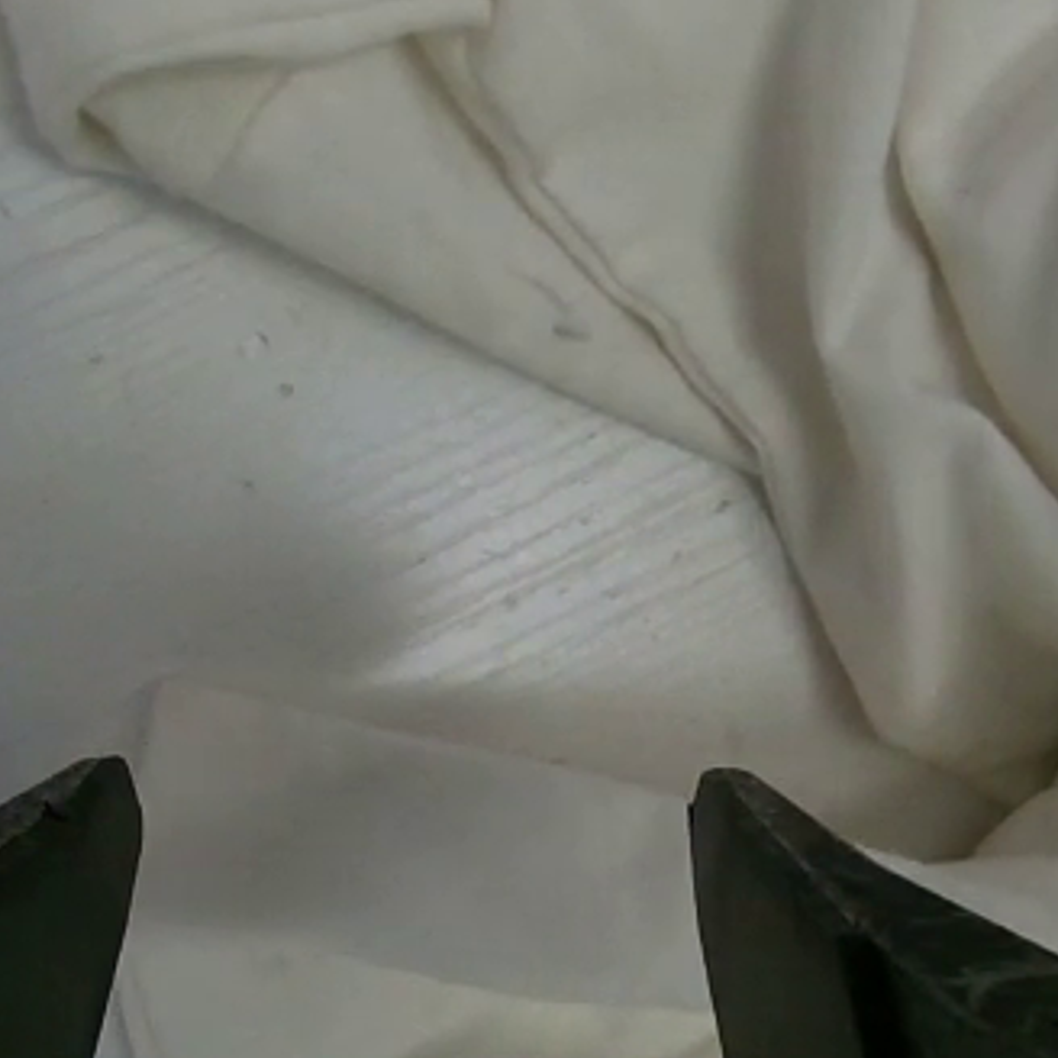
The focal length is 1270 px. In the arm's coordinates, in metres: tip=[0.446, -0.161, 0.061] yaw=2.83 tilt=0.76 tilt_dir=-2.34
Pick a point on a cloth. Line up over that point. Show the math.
Cloth: at (1046, 214)
Where the gripper would land: (315, 714)
Gap right in the image ≈ 0.100 m
Gap up in the image ≈ 0.071 m
Image right, in the arm's axes = (cos(yaw), sin(yaw)) = (cos(2.83), sin(2.83)) = (-0.952, 0.307)
Image up, in the arm's axes = (-sin(yaw), cos(yaw)) = (-0.307, -0.952)
Move = gap right · image right + gap up · image up = 0.100 · (-0.952, 0.307) + 0.071 · (-0.307, -0.952) = (-0.117, -0.037) m
Goal = tip + move = (0.446, -0.161) + (-0.117, -0.037) = (0.329, -0.198) m
Length of the move = √((-0.117)² + (-0.037)²) = 0.123 m
Lined up before the move (within 0.02 m)? 0.123 ≥ 0.02, so no
